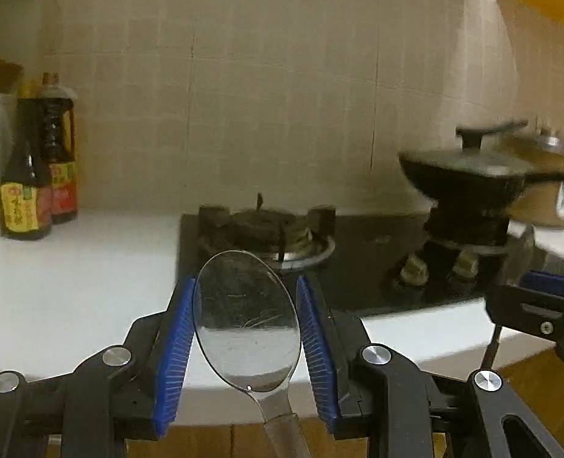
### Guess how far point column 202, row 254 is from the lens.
56cm

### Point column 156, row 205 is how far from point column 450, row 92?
82cm

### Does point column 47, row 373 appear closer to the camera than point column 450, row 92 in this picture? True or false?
true

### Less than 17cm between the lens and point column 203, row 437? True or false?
false

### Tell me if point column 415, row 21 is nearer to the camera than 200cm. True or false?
true

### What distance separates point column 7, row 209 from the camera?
50cm

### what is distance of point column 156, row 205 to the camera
82cm

